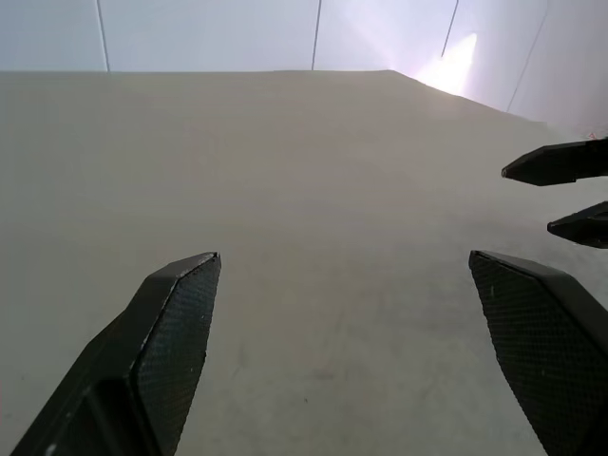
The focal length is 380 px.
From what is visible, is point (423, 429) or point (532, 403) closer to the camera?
point (532, 403)

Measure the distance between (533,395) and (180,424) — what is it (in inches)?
2.82

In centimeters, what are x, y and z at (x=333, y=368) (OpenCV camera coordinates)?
(1.4, 6.7, 17.9)

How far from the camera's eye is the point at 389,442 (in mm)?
151

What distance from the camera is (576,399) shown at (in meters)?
0.063

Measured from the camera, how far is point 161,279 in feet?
0.249

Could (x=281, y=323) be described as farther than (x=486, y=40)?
No

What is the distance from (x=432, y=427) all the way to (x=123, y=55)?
700 millimetres

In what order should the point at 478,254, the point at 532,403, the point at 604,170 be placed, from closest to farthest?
the point at 532,403 < the point at 478,254 < the point at 604,170

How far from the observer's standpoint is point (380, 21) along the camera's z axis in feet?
2.610

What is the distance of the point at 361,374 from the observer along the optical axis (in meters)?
0.177

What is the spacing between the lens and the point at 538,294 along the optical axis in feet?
0.243

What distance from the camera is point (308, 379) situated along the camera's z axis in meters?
0.172

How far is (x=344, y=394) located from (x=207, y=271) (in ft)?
0.351

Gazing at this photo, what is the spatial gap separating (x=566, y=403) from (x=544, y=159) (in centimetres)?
21.2

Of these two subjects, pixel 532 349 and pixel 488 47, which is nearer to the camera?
pixel 532 349

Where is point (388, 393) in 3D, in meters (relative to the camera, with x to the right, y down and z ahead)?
(0.038, 0.076, 0.170)

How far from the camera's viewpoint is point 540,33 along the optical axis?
90.4 centimetres

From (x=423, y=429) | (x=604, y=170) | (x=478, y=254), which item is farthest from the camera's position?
(x=604, y=170)

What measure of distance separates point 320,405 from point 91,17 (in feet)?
2.232

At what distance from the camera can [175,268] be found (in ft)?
0.273

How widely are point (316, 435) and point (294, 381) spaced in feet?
0.087

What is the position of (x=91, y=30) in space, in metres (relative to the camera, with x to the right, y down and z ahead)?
(-0.342, -0.319, 0.586)
